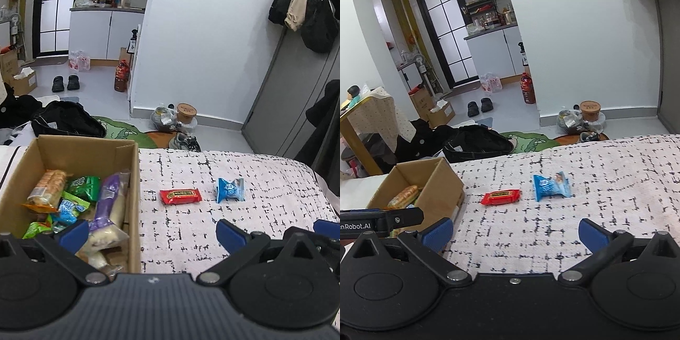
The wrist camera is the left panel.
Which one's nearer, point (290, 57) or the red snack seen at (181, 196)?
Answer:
The red snack seen at (181, 196)
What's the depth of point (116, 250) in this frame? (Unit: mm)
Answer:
234 mm
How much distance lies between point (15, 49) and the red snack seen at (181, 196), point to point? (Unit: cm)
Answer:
190 cm
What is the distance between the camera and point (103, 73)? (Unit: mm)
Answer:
1850 mm
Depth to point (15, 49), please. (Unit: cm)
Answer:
104 cm
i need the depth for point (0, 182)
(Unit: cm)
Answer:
26 cm
